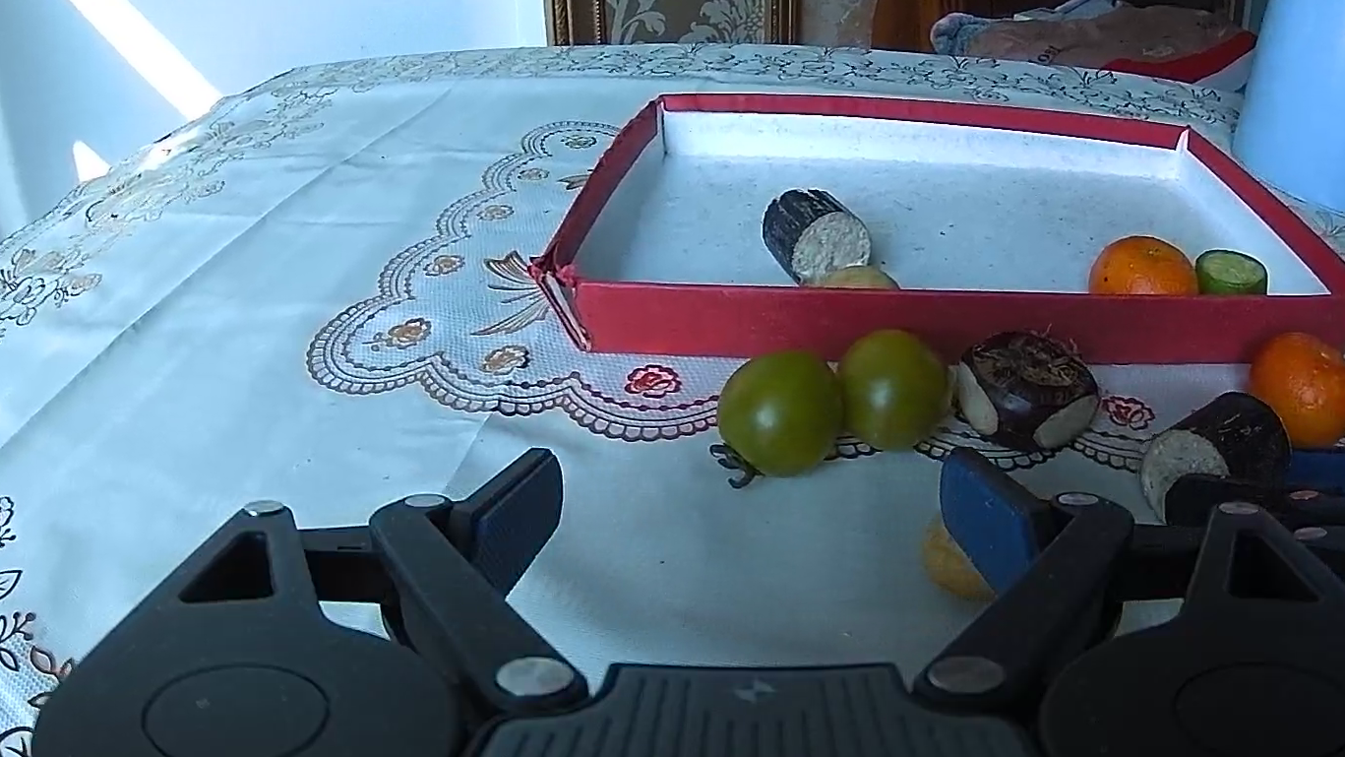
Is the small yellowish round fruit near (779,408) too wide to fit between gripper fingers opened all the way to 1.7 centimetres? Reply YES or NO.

YES

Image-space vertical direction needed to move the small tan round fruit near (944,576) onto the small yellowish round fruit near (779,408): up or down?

up

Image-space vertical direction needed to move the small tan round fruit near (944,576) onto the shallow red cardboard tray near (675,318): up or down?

up

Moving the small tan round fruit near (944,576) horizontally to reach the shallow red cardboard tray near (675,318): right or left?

left

